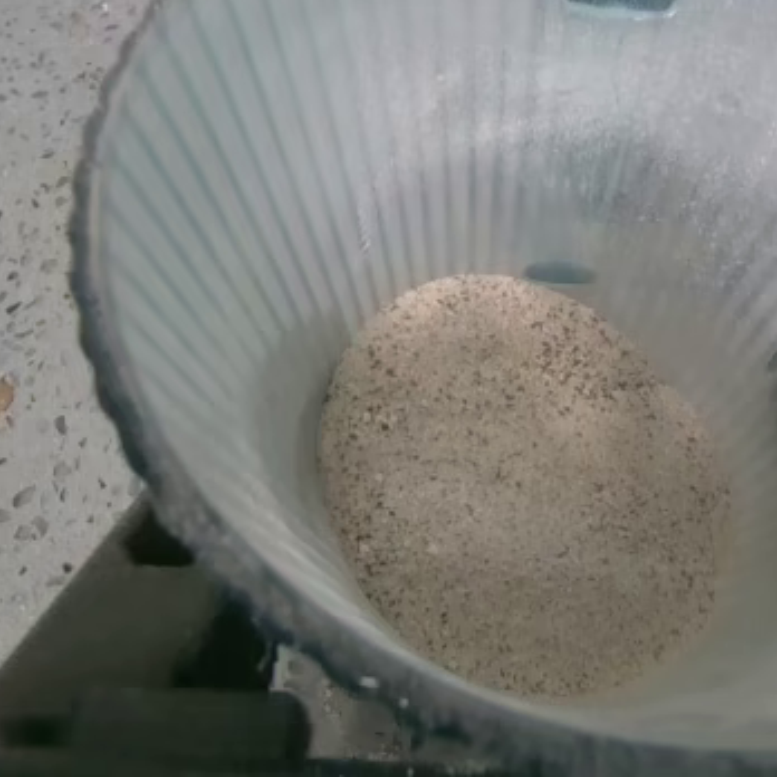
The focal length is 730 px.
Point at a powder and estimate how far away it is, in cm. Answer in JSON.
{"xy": [528, 490], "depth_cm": 14.4}
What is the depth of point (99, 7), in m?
0.210
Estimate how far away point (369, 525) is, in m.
0.139
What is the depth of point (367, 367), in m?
0.148
